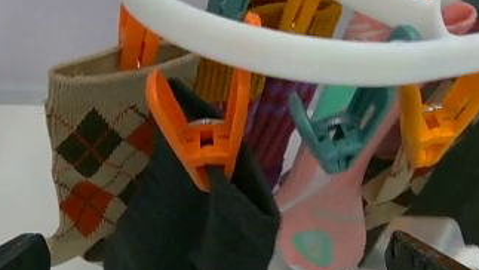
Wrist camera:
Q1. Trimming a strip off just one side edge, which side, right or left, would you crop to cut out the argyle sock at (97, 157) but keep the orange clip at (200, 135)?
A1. left

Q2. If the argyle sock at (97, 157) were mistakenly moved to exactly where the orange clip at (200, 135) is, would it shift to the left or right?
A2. right

